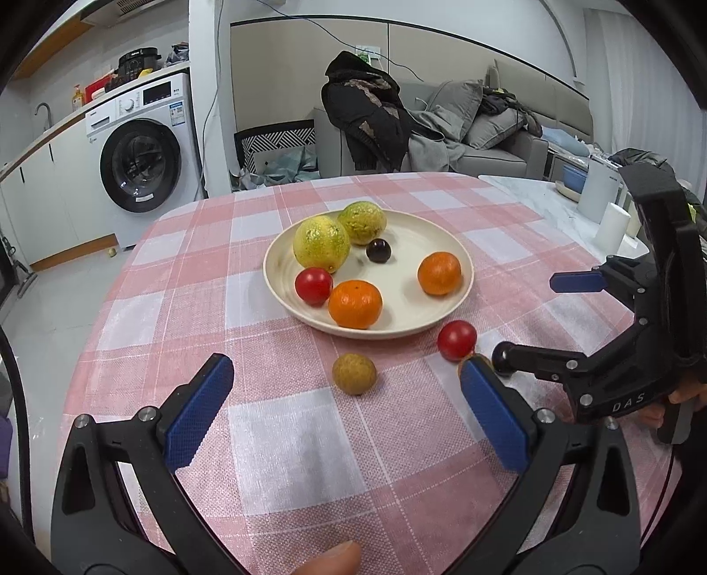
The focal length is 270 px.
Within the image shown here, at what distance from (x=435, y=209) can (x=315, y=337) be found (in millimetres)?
290

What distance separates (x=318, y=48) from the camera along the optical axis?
1278 mm

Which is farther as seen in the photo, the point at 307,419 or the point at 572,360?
the point at 307,419

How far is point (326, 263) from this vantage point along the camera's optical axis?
0.789ft

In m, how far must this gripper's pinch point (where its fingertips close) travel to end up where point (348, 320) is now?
0.06

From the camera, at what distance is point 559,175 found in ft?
3.13

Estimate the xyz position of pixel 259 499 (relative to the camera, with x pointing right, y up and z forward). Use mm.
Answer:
(-48, -125, 109)

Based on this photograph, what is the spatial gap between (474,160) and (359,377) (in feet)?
4.51

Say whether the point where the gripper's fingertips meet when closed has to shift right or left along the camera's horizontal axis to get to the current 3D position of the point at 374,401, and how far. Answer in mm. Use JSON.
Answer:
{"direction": "right", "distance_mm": 19}

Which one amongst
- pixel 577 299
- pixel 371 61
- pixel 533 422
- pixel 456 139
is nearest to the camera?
pixel 533 422

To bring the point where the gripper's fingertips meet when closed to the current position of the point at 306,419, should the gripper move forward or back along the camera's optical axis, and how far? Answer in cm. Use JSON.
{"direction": "forward", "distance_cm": 2.3}

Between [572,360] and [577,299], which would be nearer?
[572,360]

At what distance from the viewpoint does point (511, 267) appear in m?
0.28

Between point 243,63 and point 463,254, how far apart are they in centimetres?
179.7

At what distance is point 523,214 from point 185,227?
57.0 cm

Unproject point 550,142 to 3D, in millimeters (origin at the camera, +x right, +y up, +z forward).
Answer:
(1433, 937, 1318)

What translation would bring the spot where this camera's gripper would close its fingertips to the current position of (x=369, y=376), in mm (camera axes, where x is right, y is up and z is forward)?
(15, -26, 27)

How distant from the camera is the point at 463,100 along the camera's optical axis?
1204mm

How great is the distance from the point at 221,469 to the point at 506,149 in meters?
1.97

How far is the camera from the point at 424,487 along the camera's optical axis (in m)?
0.12

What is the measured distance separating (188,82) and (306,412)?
4.509ft

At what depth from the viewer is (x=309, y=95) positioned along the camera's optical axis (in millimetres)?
1474

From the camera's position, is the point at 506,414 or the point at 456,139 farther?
the point at 456,139

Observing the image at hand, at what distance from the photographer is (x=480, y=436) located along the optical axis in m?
0.14

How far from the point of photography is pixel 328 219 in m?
0.24

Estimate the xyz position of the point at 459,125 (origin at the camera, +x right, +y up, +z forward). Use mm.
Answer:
(630, 839, 1245)

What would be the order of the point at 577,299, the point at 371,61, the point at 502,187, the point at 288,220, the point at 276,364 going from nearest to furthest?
the point at 276,364 → the point at 577,299 → the point at 288,220 → the point at 502,187 → the point at 371,61
